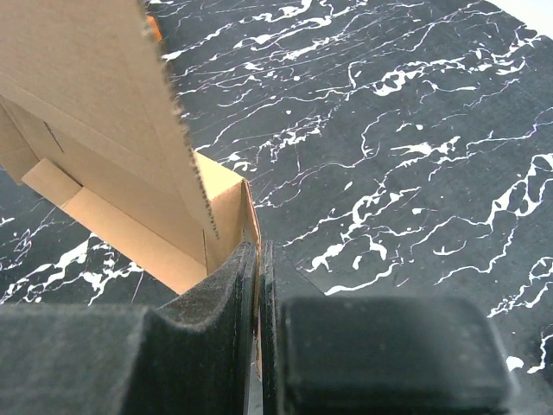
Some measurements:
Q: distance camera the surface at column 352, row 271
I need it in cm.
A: ~26 cm.
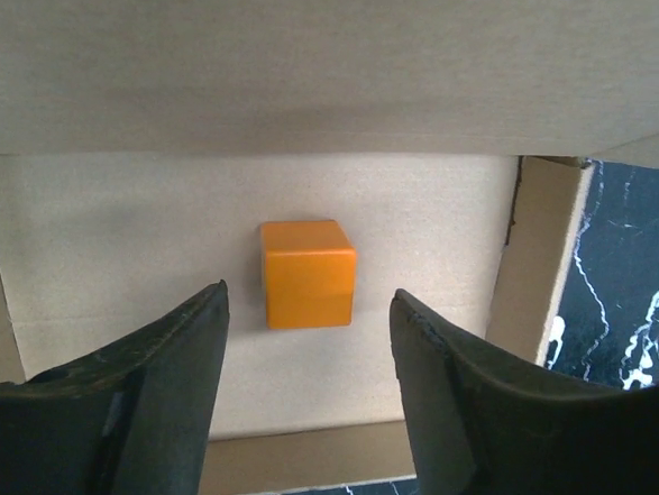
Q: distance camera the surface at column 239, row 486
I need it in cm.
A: ~18 cm.
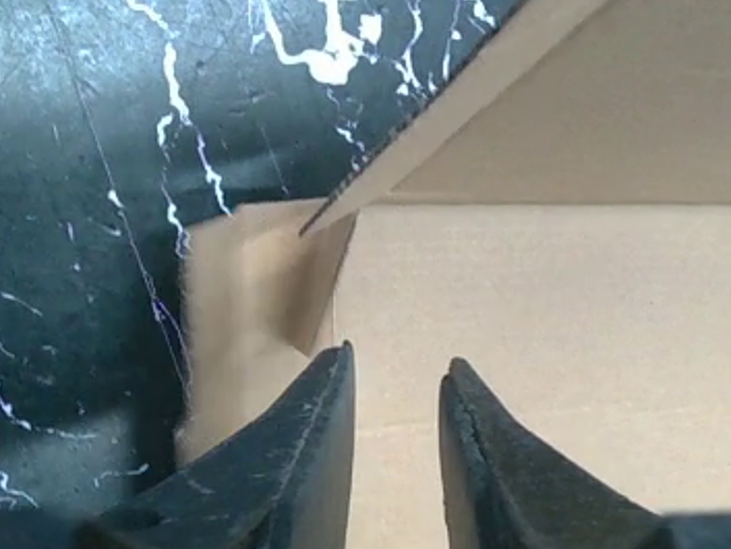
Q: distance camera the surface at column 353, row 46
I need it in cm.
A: ~21 cm.
